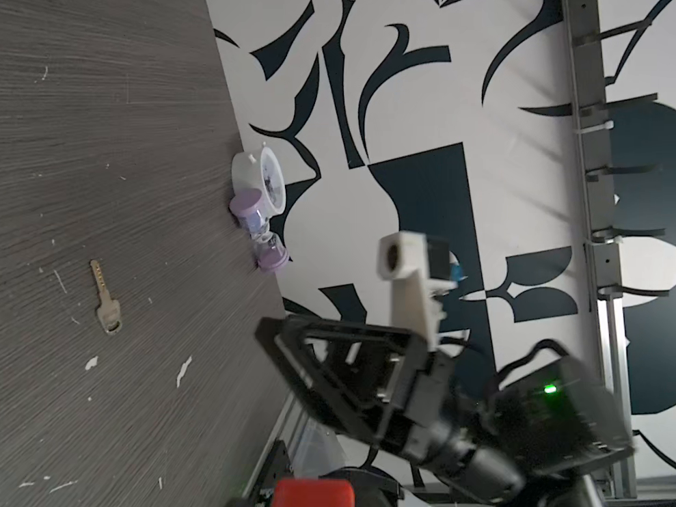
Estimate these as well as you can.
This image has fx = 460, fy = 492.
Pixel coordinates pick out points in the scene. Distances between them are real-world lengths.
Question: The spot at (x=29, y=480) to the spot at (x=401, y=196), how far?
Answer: 55.0 centimetres.

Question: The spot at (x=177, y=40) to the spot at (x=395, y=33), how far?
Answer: 28.9 centimetres.

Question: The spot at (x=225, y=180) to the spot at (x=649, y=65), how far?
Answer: 53.0 centimetres.

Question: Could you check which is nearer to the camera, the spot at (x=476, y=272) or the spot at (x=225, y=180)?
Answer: The spot at (x=225, y=180).

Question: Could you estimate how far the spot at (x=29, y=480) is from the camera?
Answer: 24.4 centimetres.

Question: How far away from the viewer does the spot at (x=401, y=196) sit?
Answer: 68.3 centimetres.

